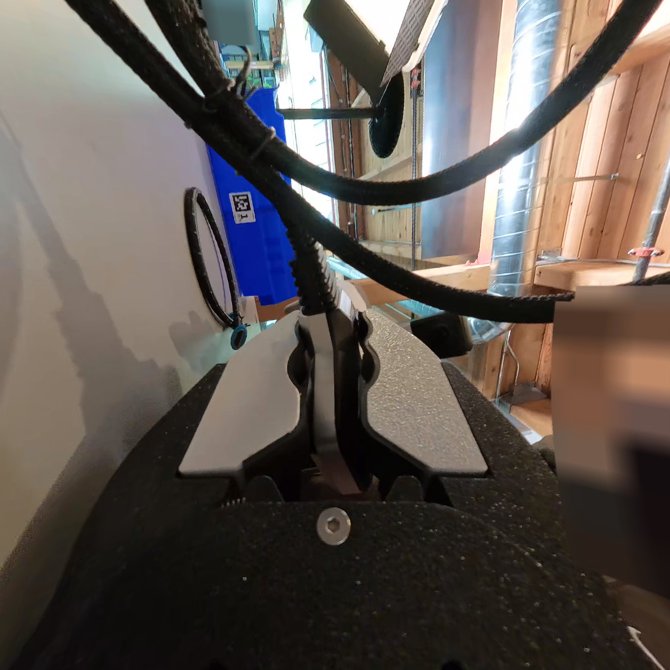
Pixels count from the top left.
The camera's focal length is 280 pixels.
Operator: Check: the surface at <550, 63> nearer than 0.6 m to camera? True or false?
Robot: false
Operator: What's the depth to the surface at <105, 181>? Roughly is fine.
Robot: 0.1 m
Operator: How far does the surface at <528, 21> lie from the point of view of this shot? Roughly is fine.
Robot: 1.4 m
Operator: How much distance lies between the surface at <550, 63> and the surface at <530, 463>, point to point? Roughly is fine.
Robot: 2.2 m
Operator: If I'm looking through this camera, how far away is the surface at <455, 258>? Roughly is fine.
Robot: 2.5 m
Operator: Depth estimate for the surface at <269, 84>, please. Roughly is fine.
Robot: 4.8 m
